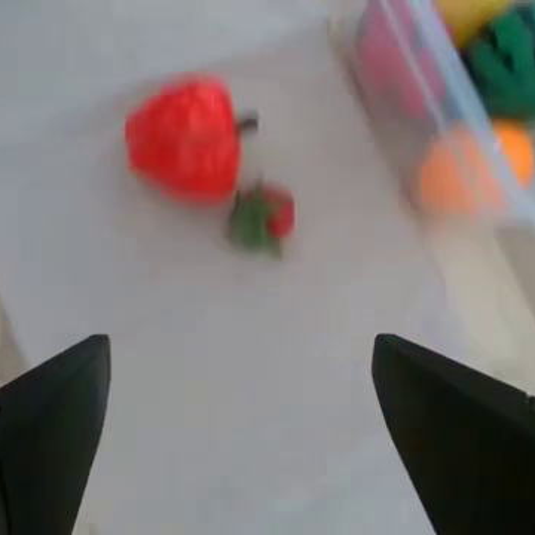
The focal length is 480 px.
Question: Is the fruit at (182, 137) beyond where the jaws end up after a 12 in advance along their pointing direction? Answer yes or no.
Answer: No.

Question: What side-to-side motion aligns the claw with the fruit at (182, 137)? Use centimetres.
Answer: left 2.1

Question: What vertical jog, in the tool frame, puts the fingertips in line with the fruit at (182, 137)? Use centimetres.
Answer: up 3.5

